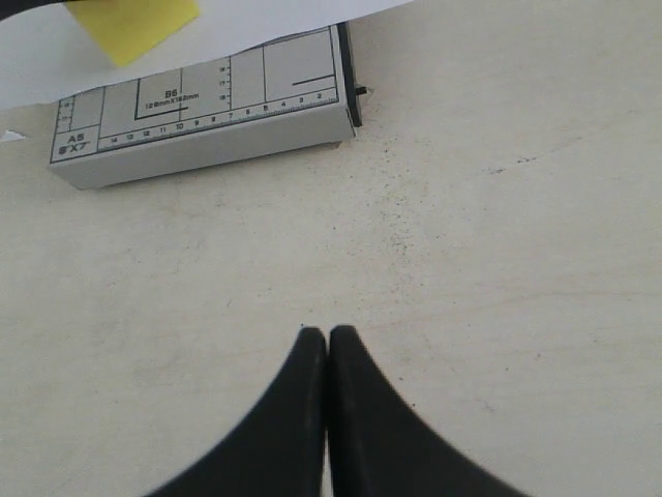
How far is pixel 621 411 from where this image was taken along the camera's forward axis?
21.6 cm

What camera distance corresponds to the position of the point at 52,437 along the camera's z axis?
0.27 metres

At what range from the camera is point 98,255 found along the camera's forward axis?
311mm

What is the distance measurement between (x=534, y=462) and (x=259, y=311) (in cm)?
14.6

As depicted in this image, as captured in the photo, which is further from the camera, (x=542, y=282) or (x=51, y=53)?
(x=51, y=53)

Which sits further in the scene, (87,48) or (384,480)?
(87,48)

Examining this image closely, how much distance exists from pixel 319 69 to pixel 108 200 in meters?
0.16

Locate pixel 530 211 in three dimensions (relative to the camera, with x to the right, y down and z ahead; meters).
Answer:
(0.101, -0.008, 0.259)

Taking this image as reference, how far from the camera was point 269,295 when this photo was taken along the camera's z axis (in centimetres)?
27.4

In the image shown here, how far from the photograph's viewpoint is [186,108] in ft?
0.95

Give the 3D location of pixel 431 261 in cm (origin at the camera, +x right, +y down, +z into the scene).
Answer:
(5.2, 1.8, 26.1)

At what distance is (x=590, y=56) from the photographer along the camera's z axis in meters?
0.28

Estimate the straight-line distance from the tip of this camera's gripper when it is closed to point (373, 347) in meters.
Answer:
0.14

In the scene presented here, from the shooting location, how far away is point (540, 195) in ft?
0.85

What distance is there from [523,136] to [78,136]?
252mm

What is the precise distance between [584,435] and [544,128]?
0.497 ft

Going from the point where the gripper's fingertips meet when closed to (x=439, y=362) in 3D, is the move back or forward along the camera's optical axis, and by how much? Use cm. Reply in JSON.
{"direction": "forward", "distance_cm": 12.0}

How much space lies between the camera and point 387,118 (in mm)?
301

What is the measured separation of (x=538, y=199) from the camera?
260mm

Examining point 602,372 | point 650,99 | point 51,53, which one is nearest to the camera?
point 602,372

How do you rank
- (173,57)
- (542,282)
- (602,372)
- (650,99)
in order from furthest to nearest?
1. (173,57)
2. (650,99)
3. (542,282)
4. (602,372)

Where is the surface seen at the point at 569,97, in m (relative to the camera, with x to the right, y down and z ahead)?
(0.129, -0.070, 0.278)

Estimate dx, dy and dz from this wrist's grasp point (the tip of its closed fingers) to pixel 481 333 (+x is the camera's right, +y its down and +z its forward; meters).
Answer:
(0.072, 0.019, 0.121)

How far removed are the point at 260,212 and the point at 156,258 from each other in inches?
2.63

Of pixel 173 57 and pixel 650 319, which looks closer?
pixel 650 319

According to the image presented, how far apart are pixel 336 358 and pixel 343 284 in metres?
0.17

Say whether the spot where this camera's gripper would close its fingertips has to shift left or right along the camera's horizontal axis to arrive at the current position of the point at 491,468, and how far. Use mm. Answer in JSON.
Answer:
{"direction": "right", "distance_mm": 69}
